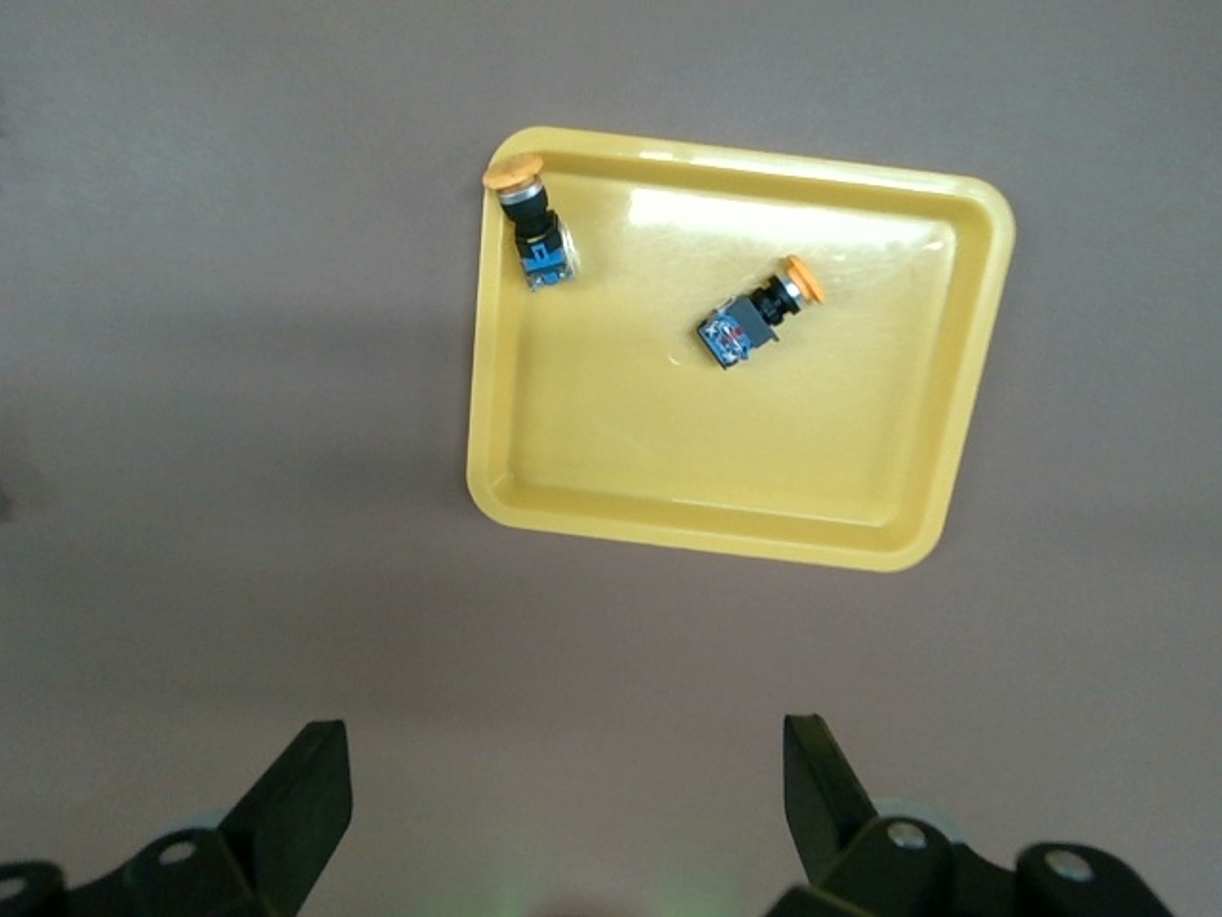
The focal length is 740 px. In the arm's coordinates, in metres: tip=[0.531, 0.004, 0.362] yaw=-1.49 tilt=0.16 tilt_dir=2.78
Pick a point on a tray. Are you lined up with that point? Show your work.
Tray: pixel (812, 453)
Going straight down, the gripper lands at: (630, 411)
Offset right in the picture ≈ 0.129 m
Offset up in the picture ≈ -0.031 m
Picture right, in the arm's axes = (cos(yaw), sin(yaw)) = (cos(-1.49), sin(-1.49)) = (0.081, -0.997)
Picture up, in the arm's axes = (-sin(yaw), cos(yaw)) = (0.997, 0.081)
Move = offset right × picture right + offset up × picture up = 0.129 × (0.081, -0.997) + (-0.031) × (0.997, 0.081) = (-0.020, -0.131) m
New position = tip + move = (0.531, 0.004) + (-0.020, -0.131) = (0.511, -0.127) m
Distance to move = √((-0.020)² + (-0.131)²) = 0.133 m
Lined up (within 0.02 m)? 0.133 ≥ 0.02, so no
